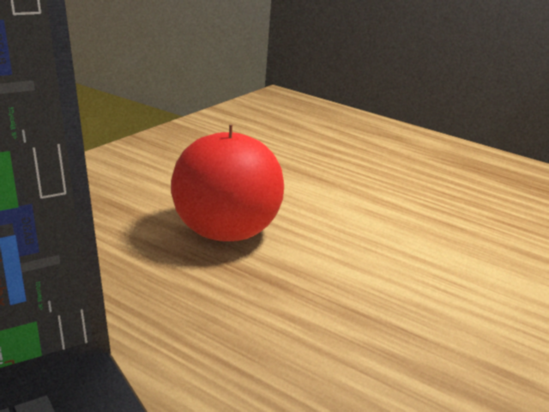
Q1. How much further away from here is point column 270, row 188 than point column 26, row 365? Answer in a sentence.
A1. My estimate is 13.3 centimetres.

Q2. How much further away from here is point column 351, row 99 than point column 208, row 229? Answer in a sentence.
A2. My estimate is 32.9 centimetres.

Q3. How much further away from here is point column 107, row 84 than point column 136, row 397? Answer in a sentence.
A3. My estimate is 287.3 centimetres.

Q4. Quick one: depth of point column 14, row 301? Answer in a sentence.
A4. I'd say 36.0 centimetres.

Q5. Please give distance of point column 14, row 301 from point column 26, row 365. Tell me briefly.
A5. Around 3.6 centimetres.

